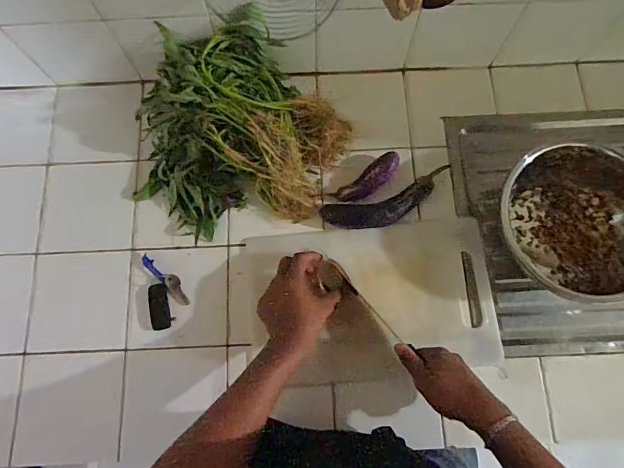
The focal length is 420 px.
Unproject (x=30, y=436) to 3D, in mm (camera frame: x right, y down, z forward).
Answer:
(-433, 311, 642)

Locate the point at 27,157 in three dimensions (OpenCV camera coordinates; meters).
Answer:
(-0.535, -0.144, 0.783)

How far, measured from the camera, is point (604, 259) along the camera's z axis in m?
0.647

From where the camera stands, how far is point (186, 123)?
0.640 m

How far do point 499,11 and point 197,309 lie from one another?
0.650 m

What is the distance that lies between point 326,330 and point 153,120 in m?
0.419

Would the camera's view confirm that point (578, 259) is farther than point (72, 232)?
No

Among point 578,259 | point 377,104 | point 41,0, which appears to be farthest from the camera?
point 377,104

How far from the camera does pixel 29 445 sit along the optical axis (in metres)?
0.638

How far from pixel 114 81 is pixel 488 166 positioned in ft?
2.230

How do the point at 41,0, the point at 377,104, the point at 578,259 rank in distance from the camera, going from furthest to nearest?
1. the point at 377,104
2. the point at 578,259
3. the point at 41,0

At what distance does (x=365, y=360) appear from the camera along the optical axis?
0.627m

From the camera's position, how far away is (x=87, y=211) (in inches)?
29.88

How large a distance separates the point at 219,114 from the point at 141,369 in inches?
15.58

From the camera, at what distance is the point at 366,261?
2.192 feet

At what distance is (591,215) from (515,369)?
0.900ft

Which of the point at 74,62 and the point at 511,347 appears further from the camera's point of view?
the point at 74,62

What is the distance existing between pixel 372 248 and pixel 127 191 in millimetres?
421

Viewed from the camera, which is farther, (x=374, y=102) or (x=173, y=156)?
(x=374, y=102)

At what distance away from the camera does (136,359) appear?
2.049 ft

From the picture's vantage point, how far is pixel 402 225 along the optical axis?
67.3 centimetres

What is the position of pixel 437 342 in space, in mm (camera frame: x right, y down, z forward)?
(187, 162, 619)

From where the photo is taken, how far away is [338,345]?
625 millimetres
